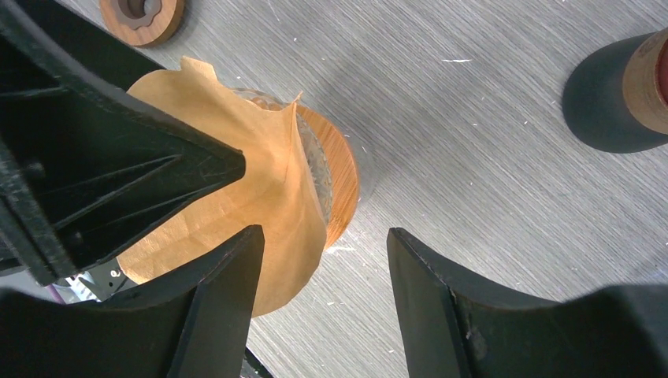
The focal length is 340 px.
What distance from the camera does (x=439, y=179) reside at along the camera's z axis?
325 millimetres

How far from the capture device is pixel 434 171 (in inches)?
12.81

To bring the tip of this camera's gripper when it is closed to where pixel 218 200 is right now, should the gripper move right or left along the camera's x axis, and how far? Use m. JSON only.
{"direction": "left", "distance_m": 0.057}

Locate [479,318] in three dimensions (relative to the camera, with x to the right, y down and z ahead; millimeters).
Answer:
(27, 22, 60)

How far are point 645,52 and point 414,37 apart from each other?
0.559 ft

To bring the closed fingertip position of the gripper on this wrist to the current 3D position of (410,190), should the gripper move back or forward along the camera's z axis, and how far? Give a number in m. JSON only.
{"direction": "forward", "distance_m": 0.183}

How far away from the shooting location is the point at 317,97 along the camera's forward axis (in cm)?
34.6

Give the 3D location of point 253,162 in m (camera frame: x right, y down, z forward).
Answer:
(-0.037, -0.015, 0.164)

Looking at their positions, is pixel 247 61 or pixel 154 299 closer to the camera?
pixel 154 299

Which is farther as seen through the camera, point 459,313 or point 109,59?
point 109,59

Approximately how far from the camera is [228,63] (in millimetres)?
367

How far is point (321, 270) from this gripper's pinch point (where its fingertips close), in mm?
223

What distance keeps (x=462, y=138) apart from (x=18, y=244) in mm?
313

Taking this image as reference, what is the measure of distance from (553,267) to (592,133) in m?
0.121

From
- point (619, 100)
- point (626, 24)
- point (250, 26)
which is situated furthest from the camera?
point (250, 26)

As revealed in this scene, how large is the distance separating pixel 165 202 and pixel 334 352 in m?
0.294

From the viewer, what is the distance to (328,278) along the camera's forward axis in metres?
0.361

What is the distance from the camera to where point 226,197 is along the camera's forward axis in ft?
0.602

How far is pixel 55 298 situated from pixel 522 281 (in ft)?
1.850

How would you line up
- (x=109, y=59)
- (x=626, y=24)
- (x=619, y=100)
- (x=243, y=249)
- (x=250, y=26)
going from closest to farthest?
(x=243, y=249), (x=109, y=59), (x=619, y=100), (x=626, y=24), (x=250, y=26)

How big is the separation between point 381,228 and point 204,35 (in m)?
0.283

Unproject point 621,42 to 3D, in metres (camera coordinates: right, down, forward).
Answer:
(0.222, -0.115, 0.257)

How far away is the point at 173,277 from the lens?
89 millimetres

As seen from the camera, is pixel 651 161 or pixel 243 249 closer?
pixel 243 249

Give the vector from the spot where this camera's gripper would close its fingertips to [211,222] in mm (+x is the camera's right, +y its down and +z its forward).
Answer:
(-60, -2, 33)

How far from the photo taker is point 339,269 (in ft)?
1.173

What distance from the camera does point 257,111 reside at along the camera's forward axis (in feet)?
0.464
